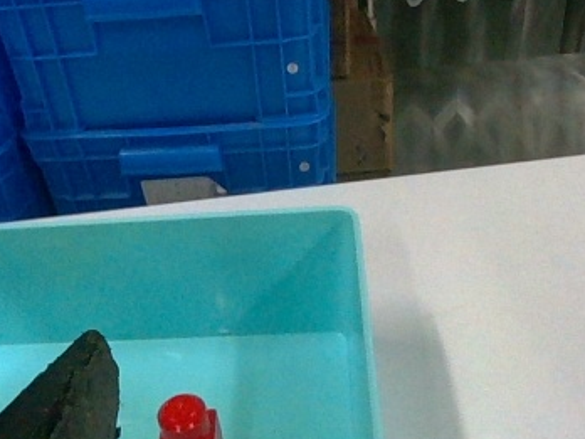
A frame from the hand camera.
### which is deeper the point at 212,73 or the point at 133,340
Answer in a sentence.
That would be the point at 212,73.

### What's the distance from my viewpoint to the point at 288,86? Tell me briefly.
Depth: 656mm.

### What's the camera's distance to the point at 108,69? Tell me briefly.
Estimated at 657mm.

### please estimate depth for the point at 269,306
Tell me briefly.
Maybe 467mm.

### Depth comparison between the point at 279,261 and the point at 116,26: which is farther? Answer in a sentence.
The farther one is the point at 116,26.

### What distance is there between the point at 288,86 and the point at 212,73? Tell me briefly.
Roughly 74mm.

### Distance, the point at 116,26 to the point at 279,261? Tell me briefly.
320mm

